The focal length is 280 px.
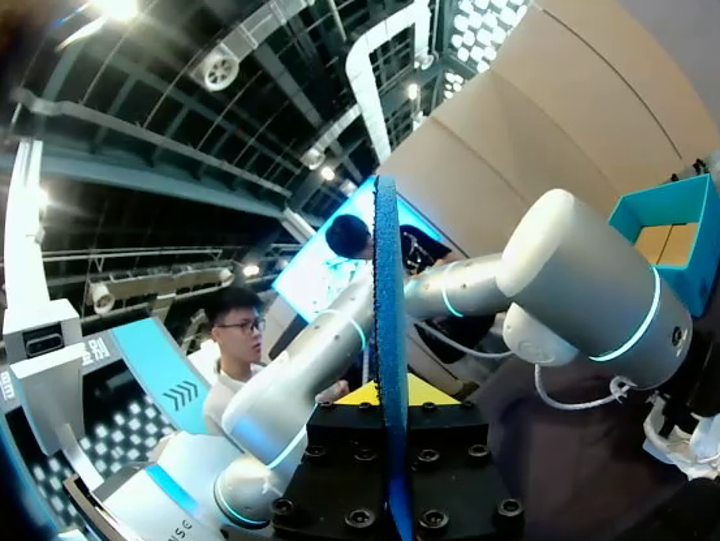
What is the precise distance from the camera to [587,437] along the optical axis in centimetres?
32.1

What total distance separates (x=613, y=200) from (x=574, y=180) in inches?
18.89

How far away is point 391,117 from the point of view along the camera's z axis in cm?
806.6

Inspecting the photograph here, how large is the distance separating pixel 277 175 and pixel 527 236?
9.372m

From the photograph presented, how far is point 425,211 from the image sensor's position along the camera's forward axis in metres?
1.957

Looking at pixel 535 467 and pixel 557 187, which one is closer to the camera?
pixel 535 467

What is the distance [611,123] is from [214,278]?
9.995m

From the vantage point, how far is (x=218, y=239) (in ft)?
25.956

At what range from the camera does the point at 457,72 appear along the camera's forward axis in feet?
19.924

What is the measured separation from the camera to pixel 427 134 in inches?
73.61

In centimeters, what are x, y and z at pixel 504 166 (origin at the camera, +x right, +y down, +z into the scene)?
(107.1, -80.6, 176.7)

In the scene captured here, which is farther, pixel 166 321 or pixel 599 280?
pixel 166 321

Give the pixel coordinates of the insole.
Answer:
[387, 334]

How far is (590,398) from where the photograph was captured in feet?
1.263

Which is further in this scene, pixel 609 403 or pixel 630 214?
pixel 630 214

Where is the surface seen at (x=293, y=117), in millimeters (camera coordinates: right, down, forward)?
(-2113, -4492, 7129)

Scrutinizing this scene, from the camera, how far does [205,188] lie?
6172 mm

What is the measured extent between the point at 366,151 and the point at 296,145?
2.751 metres
